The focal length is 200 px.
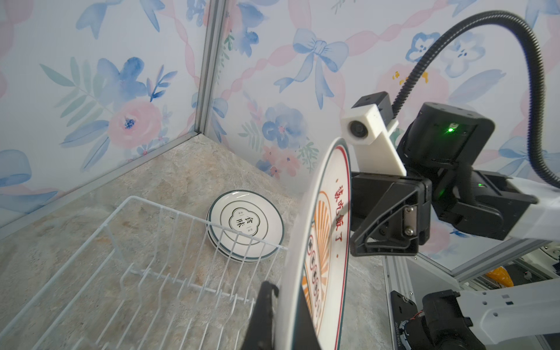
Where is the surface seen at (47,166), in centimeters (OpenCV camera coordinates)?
(-40.7, -2.2, 34.9)

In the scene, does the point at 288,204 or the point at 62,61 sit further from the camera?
the point at 288,204

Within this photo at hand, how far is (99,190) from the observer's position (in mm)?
411

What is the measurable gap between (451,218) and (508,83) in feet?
1.300

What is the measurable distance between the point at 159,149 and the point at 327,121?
19.49 inches

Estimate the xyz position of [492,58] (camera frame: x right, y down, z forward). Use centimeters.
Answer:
(44.4, -23.3, 40.2)

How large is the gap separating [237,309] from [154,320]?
13.1 cm

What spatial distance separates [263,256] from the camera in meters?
0.413

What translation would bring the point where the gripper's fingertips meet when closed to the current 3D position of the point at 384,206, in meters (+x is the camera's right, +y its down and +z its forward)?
(0.100, -0.028, 0.084)

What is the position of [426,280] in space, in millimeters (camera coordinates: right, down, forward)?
(468, 291, 605)

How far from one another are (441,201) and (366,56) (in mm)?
378

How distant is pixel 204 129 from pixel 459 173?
70.6 centimetres

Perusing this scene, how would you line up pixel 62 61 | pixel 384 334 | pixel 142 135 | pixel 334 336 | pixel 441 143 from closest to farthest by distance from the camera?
pixel 334 336 → pixel 441 143 → pixel 62 61 → pixel 384 334 → pixel 142 135

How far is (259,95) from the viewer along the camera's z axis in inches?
23.99

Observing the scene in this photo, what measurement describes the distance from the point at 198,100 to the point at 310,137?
390mm

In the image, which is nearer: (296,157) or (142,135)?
(142,135)

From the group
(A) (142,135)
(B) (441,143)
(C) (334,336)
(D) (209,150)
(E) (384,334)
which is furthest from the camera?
(D) (209,150)

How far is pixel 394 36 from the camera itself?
1.440 feet

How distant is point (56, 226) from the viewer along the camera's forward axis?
1.115 feet

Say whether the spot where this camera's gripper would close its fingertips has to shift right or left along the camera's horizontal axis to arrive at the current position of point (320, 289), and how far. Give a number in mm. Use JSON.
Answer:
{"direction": "right", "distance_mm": 36}

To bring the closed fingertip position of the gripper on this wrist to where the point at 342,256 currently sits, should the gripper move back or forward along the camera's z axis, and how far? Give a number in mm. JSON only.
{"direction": "forward", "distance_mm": 92}

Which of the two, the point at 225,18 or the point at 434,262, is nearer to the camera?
the point at 225,18

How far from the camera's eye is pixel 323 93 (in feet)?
1.786

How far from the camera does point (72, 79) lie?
32.6 cm

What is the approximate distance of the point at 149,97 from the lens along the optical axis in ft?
1.577

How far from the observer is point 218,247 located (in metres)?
0.388

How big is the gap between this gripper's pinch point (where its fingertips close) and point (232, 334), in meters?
0.313
